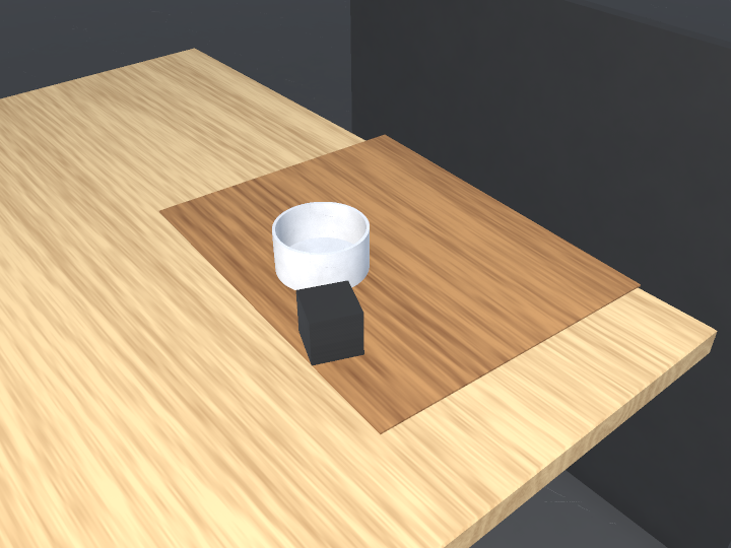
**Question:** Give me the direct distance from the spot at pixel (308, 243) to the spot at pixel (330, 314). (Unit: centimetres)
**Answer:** 16.1

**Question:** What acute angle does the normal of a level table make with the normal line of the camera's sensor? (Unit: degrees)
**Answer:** 54

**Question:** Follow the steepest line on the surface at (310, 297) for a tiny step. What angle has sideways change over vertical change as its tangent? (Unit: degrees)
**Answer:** 90

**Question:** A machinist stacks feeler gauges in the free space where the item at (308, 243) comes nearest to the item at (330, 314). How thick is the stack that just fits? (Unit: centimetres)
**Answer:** 4.1

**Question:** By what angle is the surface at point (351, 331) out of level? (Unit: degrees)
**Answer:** 90

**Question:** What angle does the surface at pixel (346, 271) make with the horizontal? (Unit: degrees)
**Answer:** 90

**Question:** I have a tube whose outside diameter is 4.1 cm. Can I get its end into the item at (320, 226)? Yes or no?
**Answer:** Yes

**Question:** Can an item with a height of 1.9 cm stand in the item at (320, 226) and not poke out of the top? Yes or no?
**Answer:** Yes

